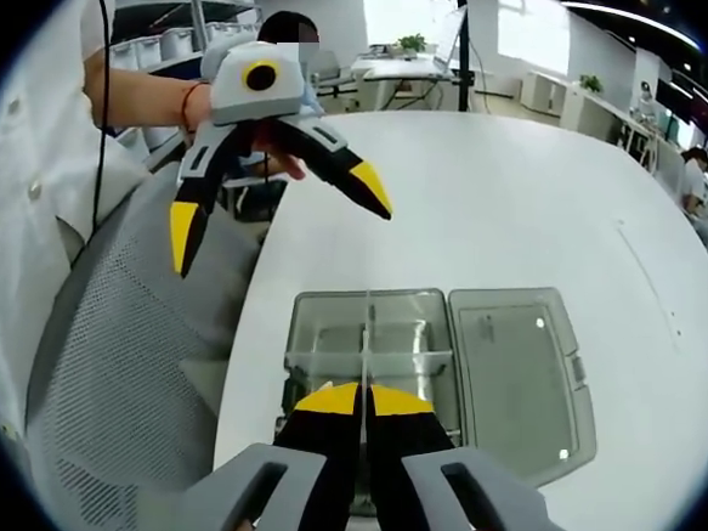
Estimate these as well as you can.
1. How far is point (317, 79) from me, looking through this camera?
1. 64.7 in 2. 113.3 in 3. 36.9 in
2
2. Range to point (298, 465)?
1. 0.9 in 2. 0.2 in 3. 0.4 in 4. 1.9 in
4
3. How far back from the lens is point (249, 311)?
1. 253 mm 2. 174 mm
1
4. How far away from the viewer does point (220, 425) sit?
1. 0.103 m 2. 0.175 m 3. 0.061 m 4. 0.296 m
2
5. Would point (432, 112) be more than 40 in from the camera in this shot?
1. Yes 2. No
2
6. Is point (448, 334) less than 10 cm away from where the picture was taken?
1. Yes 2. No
2
